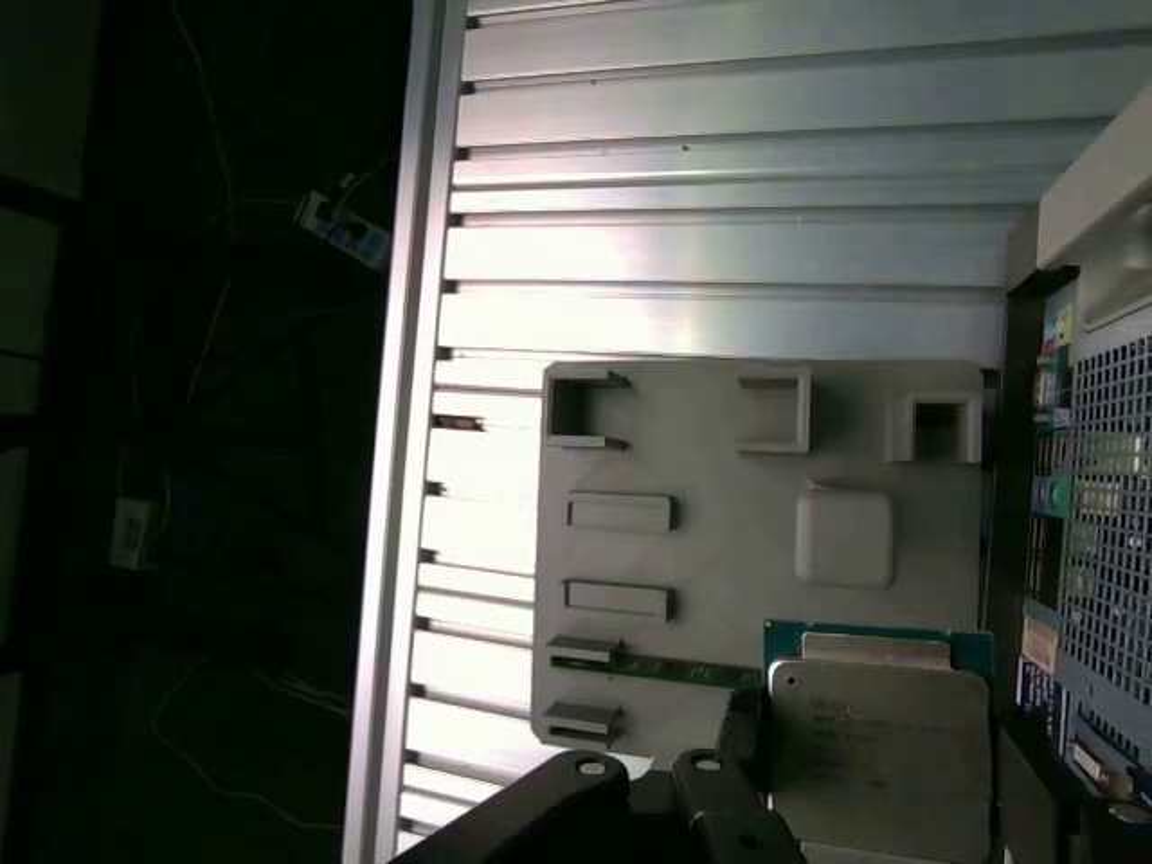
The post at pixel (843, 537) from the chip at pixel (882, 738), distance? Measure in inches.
~2.6 inches

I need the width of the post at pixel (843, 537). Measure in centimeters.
~2.7 centimeters

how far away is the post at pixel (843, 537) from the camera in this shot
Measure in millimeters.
~206 millimeters

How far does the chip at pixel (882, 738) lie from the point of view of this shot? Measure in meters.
~0.153 meters

